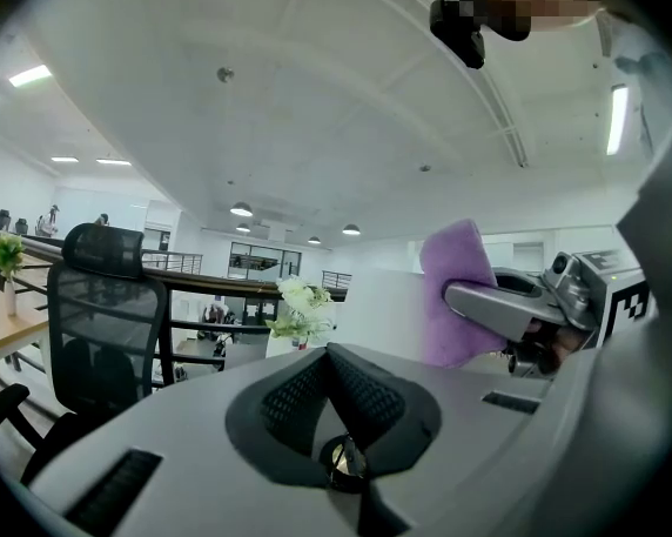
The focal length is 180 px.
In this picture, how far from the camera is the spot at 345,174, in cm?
368.1 centimeters.
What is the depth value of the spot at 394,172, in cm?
344.9 centimeters.
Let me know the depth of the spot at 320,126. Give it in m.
2.389 meters.
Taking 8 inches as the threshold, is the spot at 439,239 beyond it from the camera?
No.
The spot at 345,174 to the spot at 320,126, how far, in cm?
139.7 centimeters.
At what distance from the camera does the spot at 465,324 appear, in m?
0.136 meters.
